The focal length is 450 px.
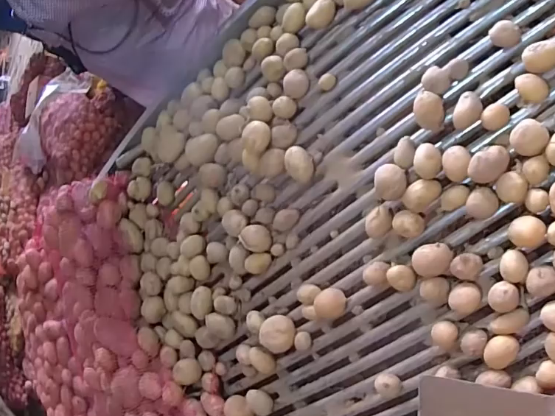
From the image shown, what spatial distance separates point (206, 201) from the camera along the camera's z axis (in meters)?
0.742

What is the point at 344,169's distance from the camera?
0.629 m

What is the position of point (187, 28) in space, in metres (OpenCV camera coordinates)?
(-0.222, -0.371, 0.930)

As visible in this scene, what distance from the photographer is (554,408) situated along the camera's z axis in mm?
391

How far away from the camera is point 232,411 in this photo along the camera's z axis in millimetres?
709

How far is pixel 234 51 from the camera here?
0.732m

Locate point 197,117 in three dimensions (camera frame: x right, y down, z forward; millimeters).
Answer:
(-144, -147, 763)

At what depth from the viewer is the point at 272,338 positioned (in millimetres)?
653

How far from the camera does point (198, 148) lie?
725mm

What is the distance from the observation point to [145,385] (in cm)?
73.2

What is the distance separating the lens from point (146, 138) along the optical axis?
0.840 m

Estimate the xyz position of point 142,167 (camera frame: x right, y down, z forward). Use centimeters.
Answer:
(-26.6, -7.0, 84.6)
